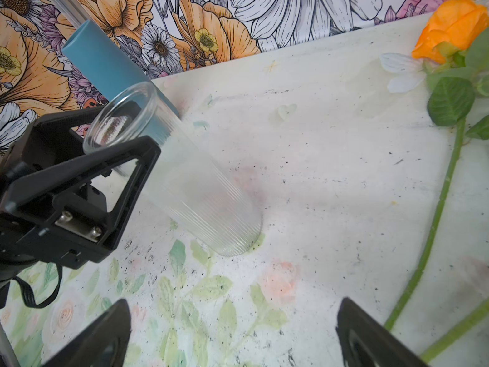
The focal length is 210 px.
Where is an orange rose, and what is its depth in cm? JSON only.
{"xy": [460, 20], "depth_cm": 24.0}
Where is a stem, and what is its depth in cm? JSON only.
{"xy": [414, 280], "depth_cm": 19.2}
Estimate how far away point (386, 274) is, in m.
0.204
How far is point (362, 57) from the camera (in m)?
0.339
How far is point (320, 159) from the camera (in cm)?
29.1
